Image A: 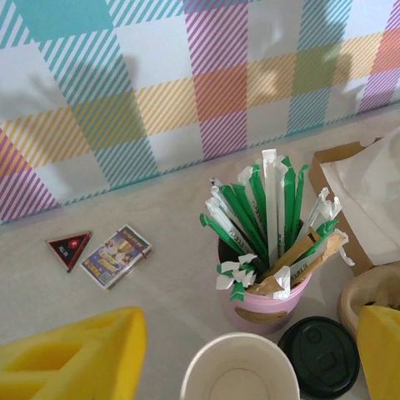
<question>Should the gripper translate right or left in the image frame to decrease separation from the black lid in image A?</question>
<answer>right</answer>
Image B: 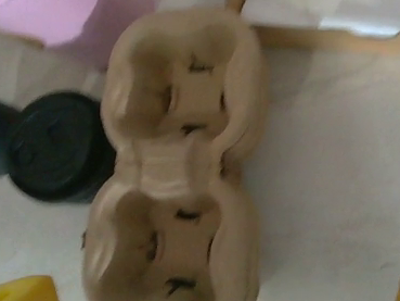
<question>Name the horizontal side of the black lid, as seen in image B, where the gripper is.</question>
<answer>right</answer>
